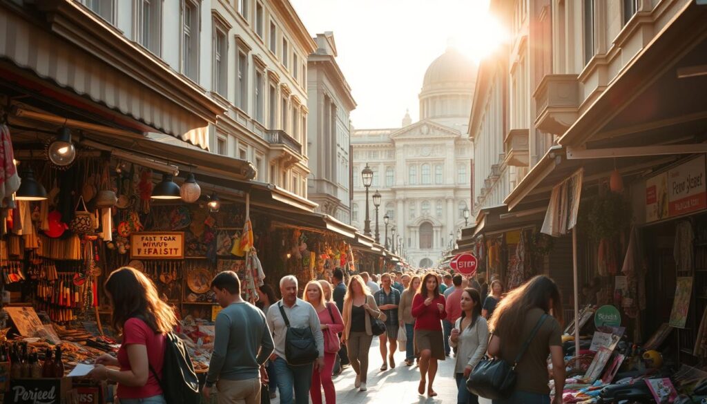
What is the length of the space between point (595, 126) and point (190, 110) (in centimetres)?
354

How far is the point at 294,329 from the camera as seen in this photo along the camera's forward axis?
9.98m

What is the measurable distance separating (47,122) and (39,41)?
2562mm

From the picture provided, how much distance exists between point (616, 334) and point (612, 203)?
6.46 ft

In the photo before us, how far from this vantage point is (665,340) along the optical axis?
12141mm

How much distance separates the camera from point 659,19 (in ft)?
40.8

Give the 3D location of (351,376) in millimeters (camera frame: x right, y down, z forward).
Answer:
(-43, 3085, 16562)

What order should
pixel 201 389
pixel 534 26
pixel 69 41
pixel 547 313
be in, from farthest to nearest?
pixel 534 26 → pixel 201 389 → pixel 547 313 → pixel 69 41

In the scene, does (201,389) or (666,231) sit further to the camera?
(666,231)

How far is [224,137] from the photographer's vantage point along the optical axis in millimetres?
30328

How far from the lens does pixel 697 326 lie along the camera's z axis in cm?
1102

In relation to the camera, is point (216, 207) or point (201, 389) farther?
point (216, 207)

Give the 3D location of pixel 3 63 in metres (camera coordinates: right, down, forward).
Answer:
(-2.10, -0.83, 5.61)

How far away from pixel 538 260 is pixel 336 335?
33.9 ft

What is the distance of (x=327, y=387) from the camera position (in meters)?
11.0

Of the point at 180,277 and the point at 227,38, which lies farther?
the point at 227,38

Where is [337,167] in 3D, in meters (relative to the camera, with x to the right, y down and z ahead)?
(-1.09, -2.43, 65.62)

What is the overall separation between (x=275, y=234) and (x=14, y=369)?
42.0 feet

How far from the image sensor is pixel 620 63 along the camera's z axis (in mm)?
14656

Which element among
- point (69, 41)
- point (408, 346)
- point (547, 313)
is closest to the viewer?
point (69, 41)

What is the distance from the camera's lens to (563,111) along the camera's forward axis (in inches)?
702

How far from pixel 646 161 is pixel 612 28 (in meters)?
4.89

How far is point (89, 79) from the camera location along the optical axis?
639 centimetres
